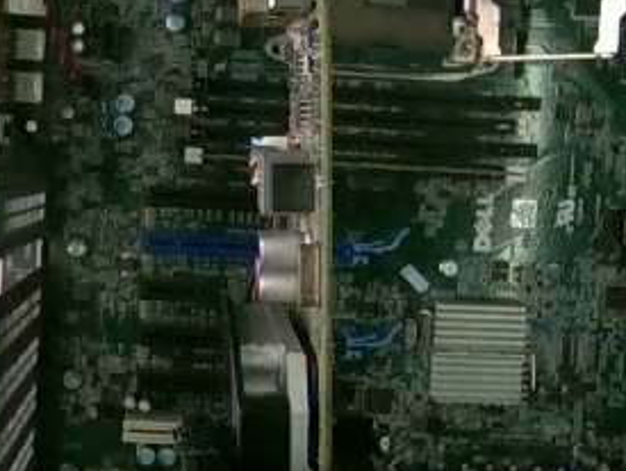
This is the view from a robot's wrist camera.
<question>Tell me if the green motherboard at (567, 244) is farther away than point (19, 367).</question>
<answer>yes</answer>
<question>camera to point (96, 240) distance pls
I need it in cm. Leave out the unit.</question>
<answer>38.8</answer>
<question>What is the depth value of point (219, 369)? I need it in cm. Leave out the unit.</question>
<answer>39.9</answer>
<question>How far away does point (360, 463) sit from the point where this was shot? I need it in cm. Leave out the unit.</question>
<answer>13.9</answer>
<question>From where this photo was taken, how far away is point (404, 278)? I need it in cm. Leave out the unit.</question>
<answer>40.7</answer>
